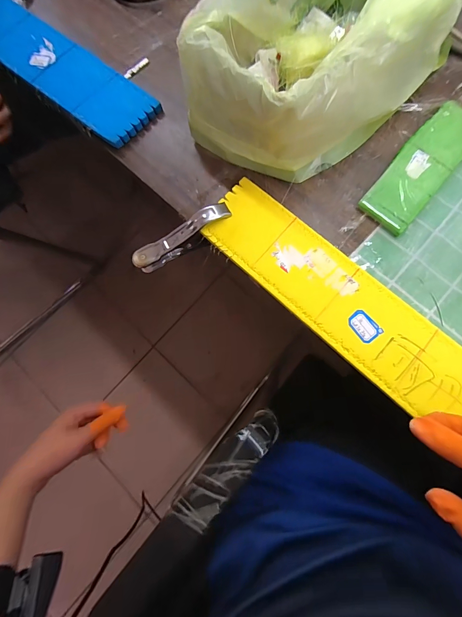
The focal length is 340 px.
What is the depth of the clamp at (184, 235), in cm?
37.6
